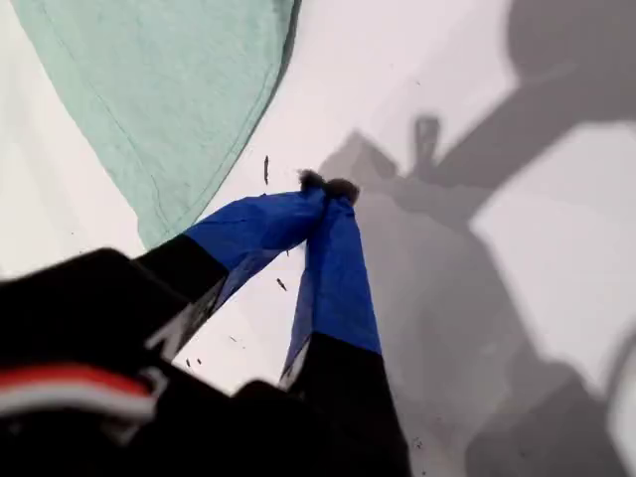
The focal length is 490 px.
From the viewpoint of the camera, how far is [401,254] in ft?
0.54

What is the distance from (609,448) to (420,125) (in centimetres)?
10.8

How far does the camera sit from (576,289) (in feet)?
0.43

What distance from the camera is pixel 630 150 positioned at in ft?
0.37

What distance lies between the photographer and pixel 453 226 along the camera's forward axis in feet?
0.48

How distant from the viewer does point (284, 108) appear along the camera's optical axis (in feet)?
0.56

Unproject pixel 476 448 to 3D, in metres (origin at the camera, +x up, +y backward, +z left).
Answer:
(-0.072, -0.168, -0.055)

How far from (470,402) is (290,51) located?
0.434 feet

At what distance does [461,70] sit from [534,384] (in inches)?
3.74

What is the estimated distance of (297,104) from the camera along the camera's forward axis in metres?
0.17

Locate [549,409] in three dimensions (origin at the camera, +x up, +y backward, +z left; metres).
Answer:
(-0.052, -0.148, -0.071)

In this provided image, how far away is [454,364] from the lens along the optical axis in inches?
6.47

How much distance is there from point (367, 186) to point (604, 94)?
7.1 cm

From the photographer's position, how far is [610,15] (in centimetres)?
10.7

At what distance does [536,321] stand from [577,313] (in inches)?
0.46

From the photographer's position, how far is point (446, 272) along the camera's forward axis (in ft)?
0.51

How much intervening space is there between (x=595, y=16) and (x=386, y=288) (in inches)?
3.90

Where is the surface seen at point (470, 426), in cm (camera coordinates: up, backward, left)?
(-6.4, -16.7, -5.3)
